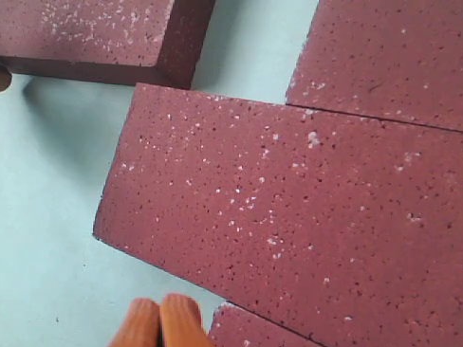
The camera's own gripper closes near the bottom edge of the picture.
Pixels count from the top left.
To be level with the speckled brick located at column 324, row 220, the gripper must still advance 5.0 inches.
To grasp the speckled brick located at column 324, row 220, the jaws have to slide right.
